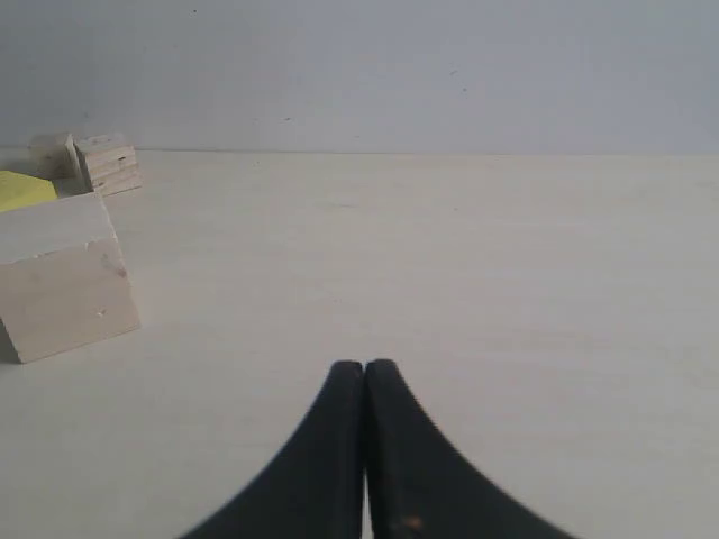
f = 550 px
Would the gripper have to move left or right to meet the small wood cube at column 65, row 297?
Left.
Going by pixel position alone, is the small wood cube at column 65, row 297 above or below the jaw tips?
Above.
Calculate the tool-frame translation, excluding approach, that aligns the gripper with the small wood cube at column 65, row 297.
Left 7.6 in and down 3.4 in.
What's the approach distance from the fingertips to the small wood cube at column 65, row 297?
About 9.4 in.
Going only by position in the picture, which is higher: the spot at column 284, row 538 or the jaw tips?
The jaw tips.
